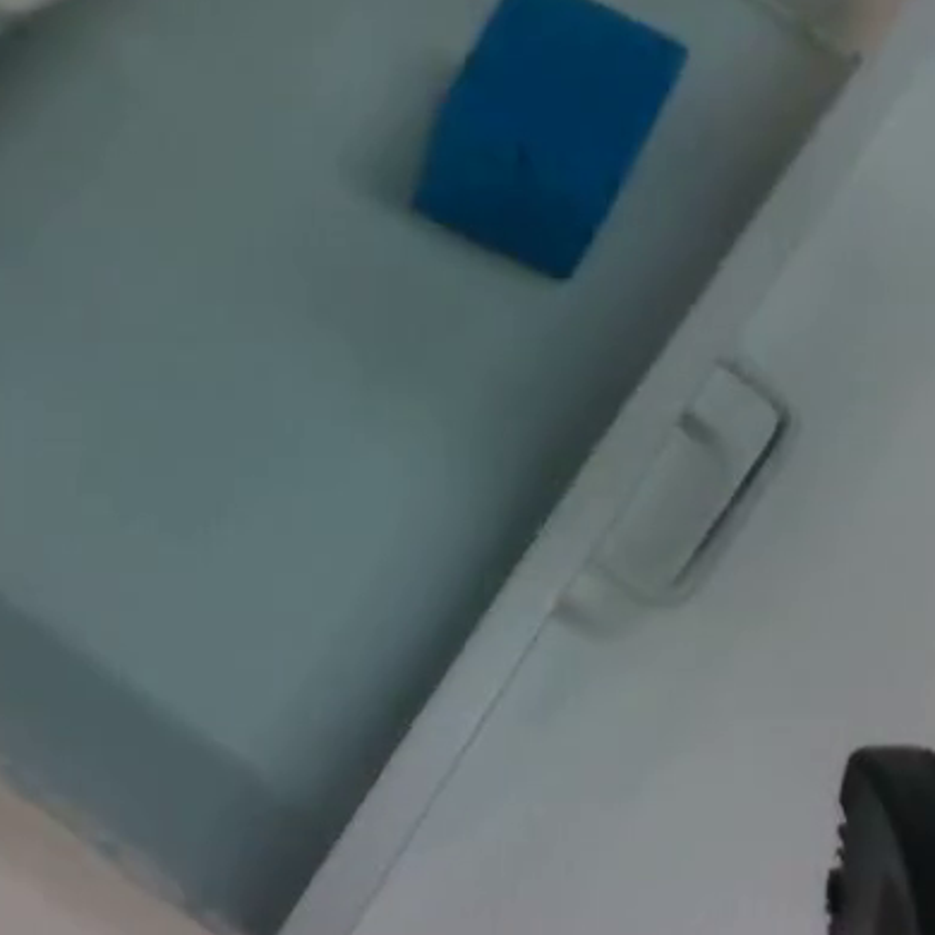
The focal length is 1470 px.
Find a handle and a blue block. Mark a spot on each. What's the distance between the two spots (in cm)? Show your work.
Handle: pixel (672, 526), depth ≈ 39.3 cm
Blue block: pixel (559, 94), depth ≈ 36.9 cm
Difference in the image plane ≈ 11.5 cm
Depth difference = 39.3 - 36.9 = 2.4 cm
Total distance = sqrt(difference in the image plane^2 + depth difference^2) = sqrt(11.5^2 + 2.4^2) = 11.7 cm
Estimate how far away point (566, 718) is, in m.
0.374
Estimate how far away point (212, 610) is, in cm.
38.8
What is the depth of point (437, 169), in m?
0.392
